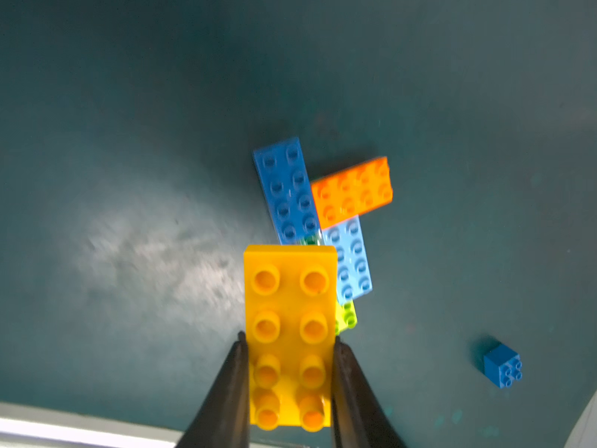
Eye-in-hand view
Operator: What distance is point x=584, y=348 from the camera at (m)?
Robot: 0.375
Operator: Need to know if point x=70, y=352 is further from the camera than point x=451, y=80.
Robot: No.
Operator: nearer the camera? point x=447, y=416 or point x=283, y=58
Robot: point x=283, y=58
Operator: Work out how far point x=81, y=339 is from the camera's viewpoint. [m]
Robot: 0.172
